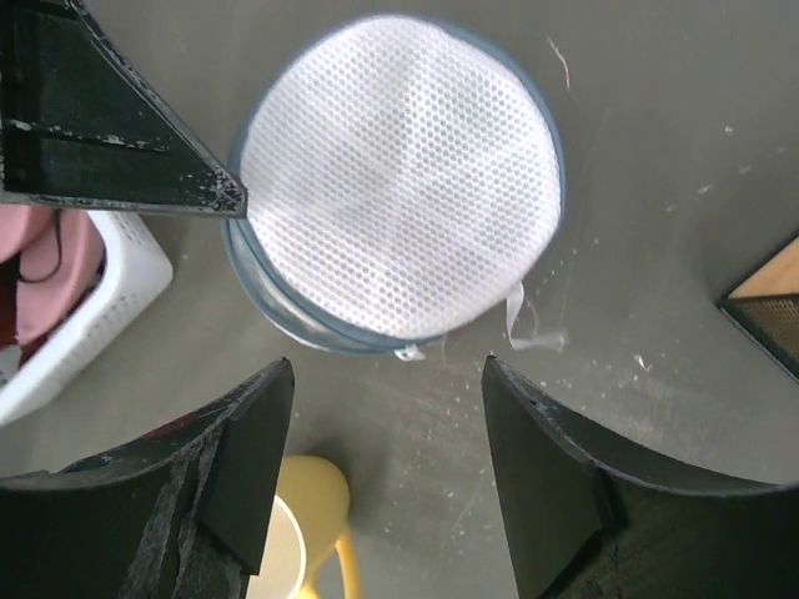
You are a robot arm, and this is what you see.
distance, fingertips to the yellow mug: 19.0cm
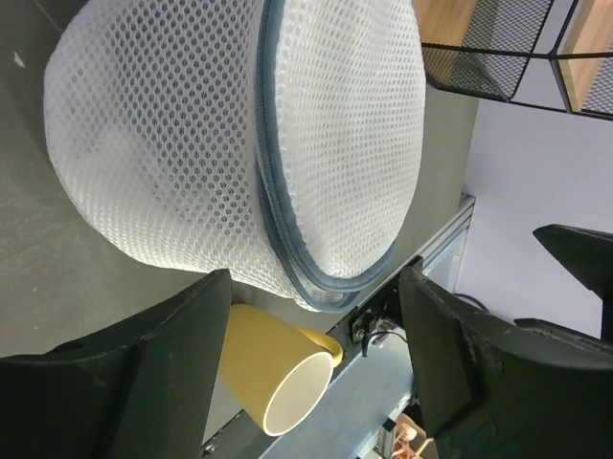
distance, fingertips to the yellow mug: 17.1cm
